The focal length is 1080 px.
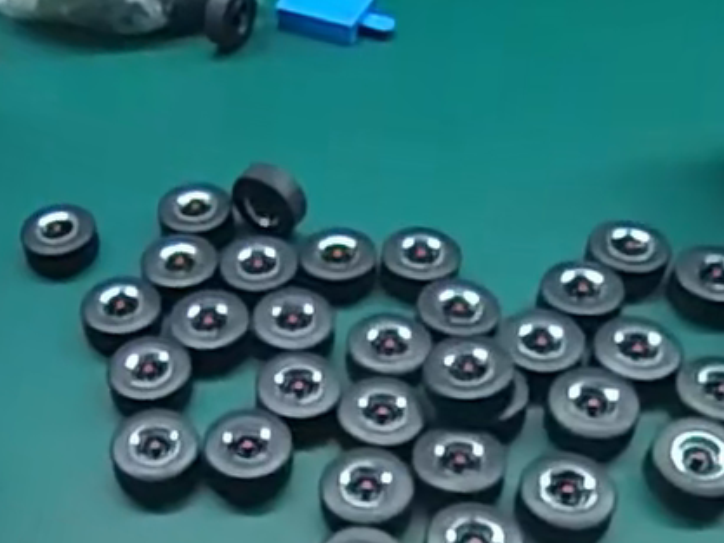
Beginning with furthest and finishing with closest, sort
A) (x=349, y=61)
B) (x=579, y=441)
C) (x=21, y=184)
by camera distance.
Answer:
1. (x=349, y=61)
2. (x=21, y=184)
3. (x=579, y=441)

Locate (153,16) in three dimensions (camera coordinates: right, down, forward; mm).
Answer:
(-126, -152, 656)

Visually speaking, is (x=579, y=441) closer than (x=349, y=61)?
Yes

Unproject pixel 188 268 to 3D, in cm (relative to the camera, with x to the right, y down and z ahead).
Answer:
(-8.4, -0.1, 51.8)

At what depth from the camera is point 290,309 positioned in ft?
1.63

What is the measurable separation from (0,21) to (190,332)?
30.2cm

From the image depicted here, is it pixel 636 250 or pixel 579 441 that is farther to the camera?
pixel 636 250

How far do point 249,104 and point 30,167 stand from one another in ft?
0.43

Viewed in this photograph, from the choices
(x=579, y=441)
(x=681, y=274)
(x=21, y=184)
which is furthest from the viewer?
(x=21, y=184)

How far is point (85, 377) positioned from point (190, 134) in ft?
0.59

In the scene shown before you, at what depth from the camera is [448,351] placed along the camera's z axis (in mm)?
469

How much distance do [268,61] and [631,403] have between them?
0.31 meters

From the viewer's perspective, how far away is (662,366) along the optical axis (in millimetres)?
482

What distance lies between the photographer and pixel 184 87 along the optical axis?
641mm

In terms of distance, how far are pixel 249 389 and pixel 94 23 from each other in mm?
295

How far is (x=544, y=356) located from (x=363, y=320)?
0.08 m

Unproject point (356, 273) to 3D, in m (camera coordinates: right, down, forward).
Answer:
(-0.004, 0.002, 0.524)

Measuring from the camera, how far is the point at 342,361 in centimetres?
48.2

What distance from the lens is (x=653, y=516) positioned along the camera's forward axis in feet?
1.47

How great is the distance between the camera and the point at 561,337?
1.607ft

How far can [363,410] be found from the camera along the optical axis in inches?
18.17

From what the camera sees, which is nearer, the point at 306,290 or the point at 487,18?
the point at 306,290

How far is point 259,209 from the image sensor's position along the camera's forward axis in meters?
0.54
